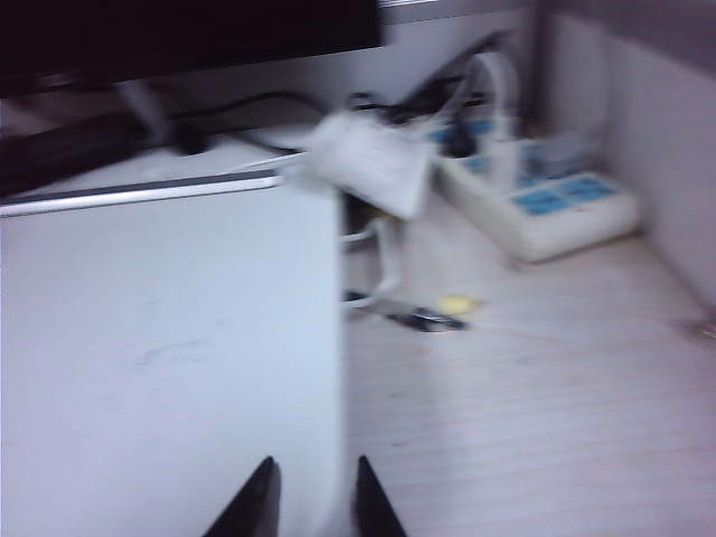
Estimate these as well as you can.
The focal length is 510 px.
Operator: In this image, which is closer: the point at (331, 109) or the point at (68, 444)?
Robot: point at (68, 444)
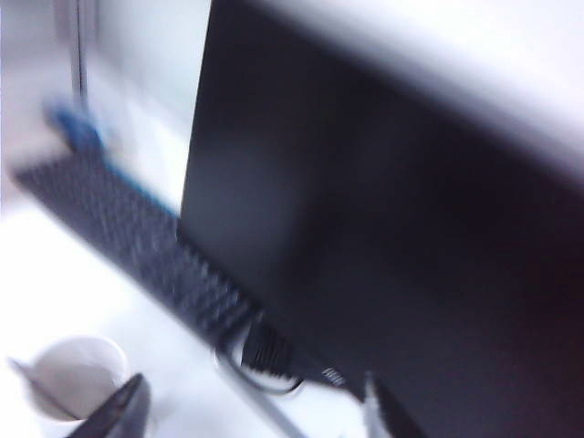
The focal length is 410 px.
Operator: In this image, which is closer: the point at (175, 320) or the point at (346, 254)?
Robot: point at (346, 254)
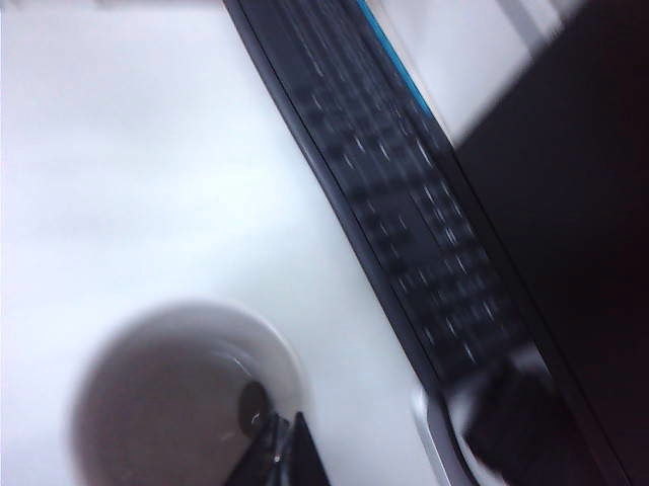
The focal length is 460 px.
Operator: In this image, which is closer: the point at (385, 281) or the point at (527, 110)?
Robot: point at (527, 110)
